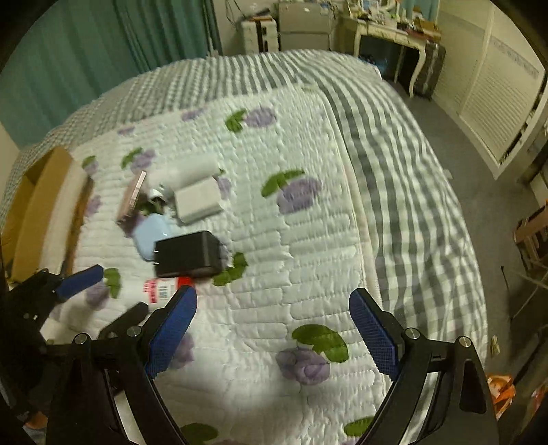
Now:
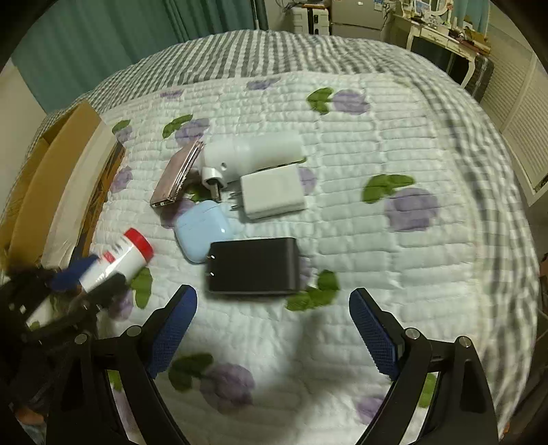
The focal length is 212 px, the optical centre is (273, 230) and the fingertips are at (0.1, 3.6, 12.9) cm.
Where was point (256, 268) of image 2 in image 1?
[183, 255]
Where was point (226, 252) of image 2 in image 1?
[164, 247]
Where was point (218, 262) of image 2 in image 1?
[160, 255]
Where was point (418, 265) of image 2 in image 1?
[303, 237]
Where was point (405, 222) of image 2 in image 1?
[291, 206]
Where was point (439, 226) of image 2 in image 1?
[319, 203]
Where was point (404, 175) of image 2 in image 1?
[297, 169]
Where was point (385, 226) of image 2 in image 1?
[276, 212]
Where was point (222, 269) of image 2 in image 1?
[162, 259]
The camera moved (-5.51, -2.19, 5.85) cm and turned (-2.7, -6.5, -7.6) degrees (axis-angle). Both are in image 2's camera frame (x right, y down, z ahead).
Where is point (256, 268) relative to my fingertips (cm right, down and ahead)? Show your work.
Match in image 1: (183, 255)
Lens distortion: too large to triangulate
Depth ≈ 14.0 cm
Right of the camera = (x - centre x) × depth / focal length = (256 - 273) × 14.0 / 212 = -1.1 cm
Down from the camera = (y - centre y) × depth / focal length = (268 - 230) × 14.0 / 212 = 2.5 cm
From the fingertips = (right, down, depth) - fingertips = (-1.1, 2.5, 14.0) - (0.1, 3.6, 12.9) = (-1.2, -1.1, 1.1) cm
If I closed now, would that point be between the fingertips? maybe
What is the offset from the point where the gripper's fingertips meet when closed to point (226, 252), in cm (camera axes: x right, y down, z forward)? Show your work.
Match in image 1: (164, 247)
Lens distortion: too large to triangulate
Depth ≈ 14.7 cm
Right of the camera = (x - centre x) × depth / focal length = (226 - 273) × 14.7 / 212 = -3.3 cm
Down from the camera = (y - centre y) × depth / focal length = (252 - 230) × 14.7 / 212 = 1.5 cm
From the fingertips = (right, down, depth) - fingertips = (-3.3, 1.5, 14.7) - (0.1, 3.6, 12.9) = (-3.4, -2.1, 1.8) cm
If I closed now, would that point be between the fingertips? no
